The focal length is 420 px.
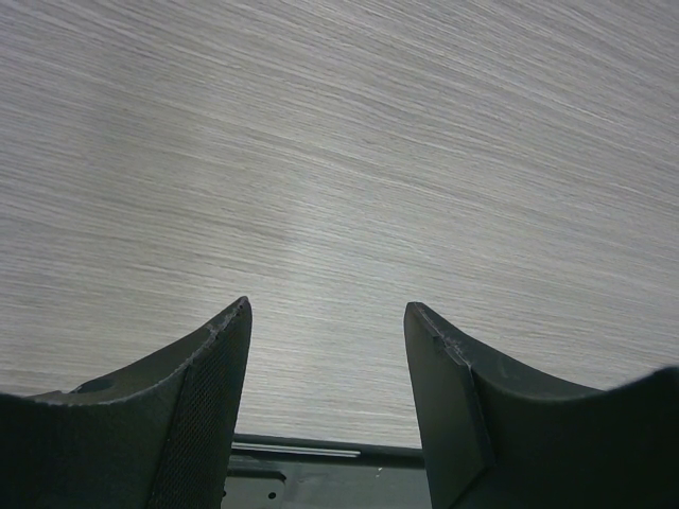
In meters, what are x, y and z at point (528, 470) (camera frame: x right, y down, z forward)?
(0.028, 0.032, 0.062)

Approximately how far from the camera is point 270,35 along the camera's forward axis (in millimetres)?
286

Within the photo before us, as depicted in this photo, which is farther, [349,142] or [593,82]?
[593,82]

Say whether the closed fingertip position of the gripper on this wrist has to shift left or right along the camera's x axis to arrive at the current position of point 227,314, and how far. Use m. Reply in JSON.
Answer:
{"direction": "left", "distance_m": 0.031}

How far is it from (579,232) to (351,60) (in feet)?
0.852

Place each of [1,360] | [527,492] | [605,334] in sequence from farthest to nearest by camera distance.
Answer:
[605,334], [1,360], [527,492]

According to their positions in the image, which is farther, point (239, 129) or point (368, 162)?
point (368, 162)

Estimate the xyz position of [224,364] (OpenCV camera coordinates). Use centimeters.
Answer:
(-3.1, 2.8, 10.9)

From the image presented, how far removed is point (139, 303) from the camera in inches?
11.46

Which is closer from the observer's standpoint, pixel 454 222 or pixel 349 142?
pixel 349 142

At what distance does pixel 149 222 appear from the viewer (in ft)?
0.932

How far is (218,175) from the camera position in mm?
291

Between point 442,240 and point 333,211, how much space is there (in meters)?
0.097

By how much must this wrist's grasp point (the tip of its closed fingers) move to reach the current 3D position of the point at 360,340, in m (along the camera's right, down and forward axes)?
(0.019, 0.051, 0.193)

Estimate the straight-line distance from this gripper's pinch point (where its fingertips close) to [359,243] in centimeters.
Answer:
18.2

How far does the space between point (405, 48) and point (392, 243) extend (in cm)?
14.9

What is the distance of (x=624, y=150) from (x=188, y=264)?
0.397 metres

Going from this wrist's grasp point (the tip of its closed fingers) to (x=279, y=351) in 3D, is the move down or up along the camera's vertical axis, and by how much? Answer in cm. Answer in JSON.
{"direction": "down", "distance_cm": 5.6}

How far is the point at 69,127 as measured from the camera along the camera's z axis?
0.262 meters

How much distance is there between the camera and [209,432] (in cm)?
9.6

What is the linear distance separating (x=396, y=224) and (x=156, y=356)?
0.260m

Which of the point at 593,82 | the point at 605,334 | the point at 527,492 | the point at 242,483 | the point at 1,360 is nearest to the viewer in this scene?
the point at 527,492

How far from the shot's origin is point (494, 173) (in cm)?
35.0

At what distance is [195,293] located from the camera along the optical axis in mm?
300

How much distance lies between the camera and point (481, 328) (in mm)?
372

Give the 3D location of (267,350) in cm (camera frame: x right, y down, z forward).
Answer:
(-5.6, 7.2, 32.2)

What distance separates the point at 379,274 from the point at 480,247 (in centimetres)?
9.4
